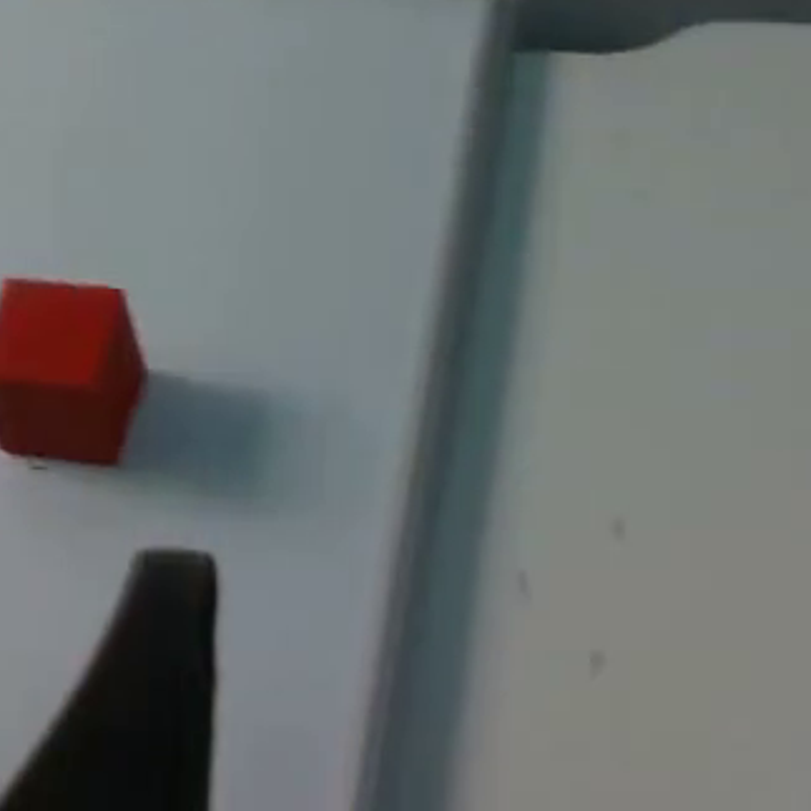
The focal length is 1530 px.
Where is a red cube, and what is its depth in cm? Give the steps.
Position in the image: (56, 370)
Opposite edges: (47, 458), (68, 284)
Size in pixels = √((68 − 47)² + (458 − 284)²) = 175 px
Physical size ≈ 6.8 cm
Distance = focal length × physical size / size in pixels = 1530 × 6.8 / 175 = 59.5 cm
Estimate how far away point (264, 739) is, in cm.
50.5
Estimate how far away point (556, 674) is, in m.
0.507
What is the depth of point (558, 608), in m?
0.523
